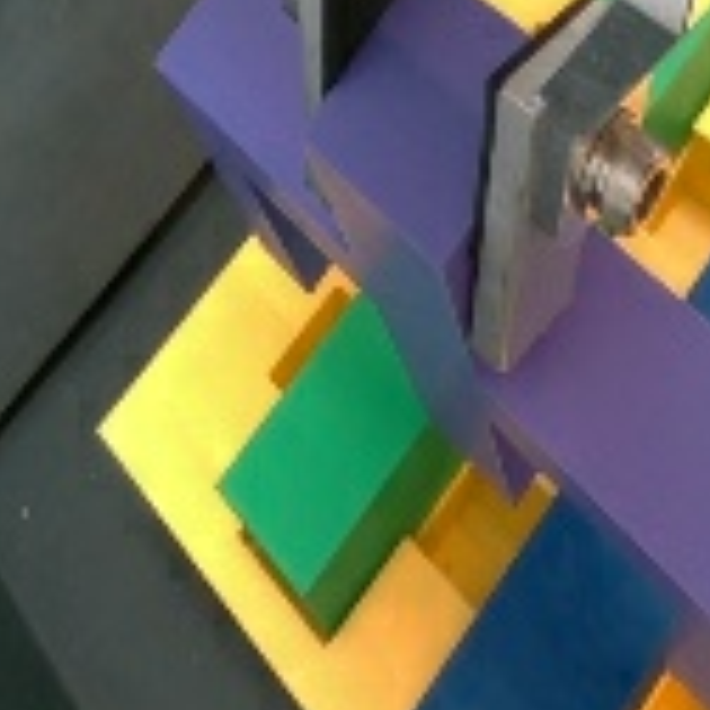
Prompt: Is point (577, 324) nearer than 8 cm to the camera or not? Answer yes or no.
Response: no

Prompt: Say whether point (59, 414) is located less than 18 cm from the camera that shot this. Answer yes or no.
Response: no

Prompt: Work out how far point (14, 211) is from the camera's viewpoint. Give it in centimeters. Roughly is fine.
Response: 36

Prompt: How far from the camera would you say point (53, 25) is in centimeters? Roughly is fine.
Response: 36

Prompt: Am I right that point (605, 498) is closer to the camera than point (53, 256), or not? Answer yes or no.
Response: yes

Prompt: From the camera, how far is point (633, 267) in centimeters? Roughly is fine.
Response: 17

